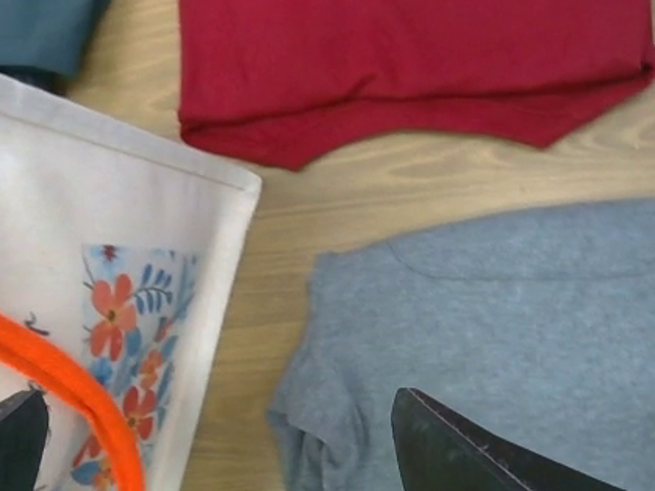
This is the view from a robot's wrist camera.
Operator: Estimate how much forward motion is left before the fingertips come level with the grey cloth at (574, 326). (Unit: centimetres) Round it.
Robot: Approx. 11 centimetres.
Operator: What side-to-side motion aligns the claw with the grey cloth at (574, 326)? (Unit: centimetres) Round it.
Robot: Close to 18 centimetres to the right.
